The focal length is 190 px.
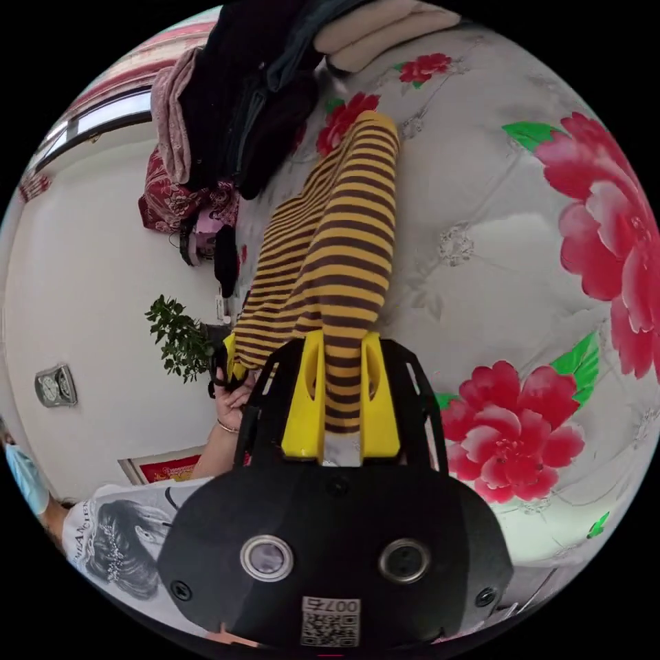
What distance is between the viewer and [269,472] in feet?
0.155
